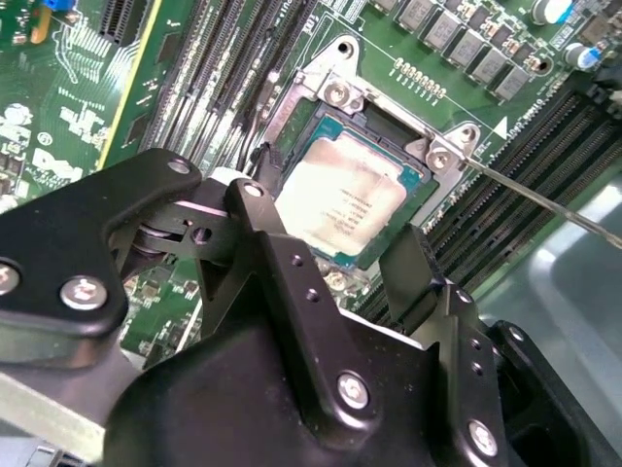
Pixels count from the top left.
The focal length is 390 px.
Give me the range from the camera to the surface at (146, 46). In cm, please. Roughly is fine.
10
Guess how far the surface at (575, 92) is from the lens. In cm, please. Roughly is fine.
13
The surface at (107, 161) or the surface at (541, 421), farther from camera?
surface at (107, 161)
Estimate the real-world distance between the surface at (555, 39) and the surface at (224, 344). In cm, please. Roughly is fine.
14
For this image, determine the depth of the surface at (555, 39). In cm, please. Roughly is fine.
13
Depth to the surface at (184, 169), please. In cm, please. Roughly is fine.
11
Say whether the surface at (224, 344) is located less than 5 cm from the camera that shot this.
no
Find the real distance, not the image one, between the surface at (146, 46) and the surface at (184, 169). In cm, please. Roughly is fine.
3
